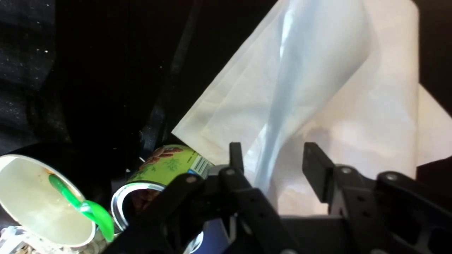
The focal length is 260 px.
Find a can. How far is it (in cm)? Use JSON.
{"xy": [174, 159], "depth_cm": 23.6}
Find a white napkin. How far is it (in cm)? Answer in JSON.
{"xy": [379, 134], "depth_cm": 19.8}
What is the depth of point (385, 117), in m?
0.191
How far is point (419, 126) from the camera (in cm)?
19.1
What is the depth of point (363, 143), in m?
0.204
